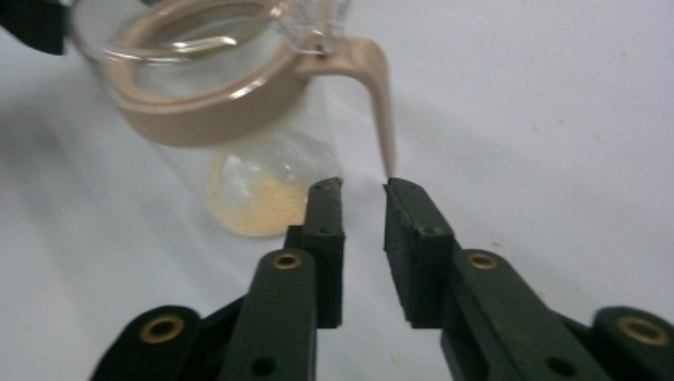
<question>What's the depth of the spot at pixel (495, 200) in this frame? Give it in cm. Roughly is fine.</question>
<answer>17 cm</answer>
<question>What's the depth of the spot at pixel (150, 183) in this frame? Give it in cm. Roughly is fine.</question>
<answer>22 cm</answer>
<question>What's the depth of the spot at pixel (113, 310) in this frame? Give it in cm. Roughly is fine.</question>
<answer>17 cm</answer>
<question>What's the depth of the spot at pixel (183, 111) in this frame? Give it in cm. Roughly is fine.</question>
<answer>11 cm</answer>
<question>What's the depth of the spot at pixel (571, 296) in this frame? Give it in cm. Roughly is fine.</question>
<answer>14 cm</answer>
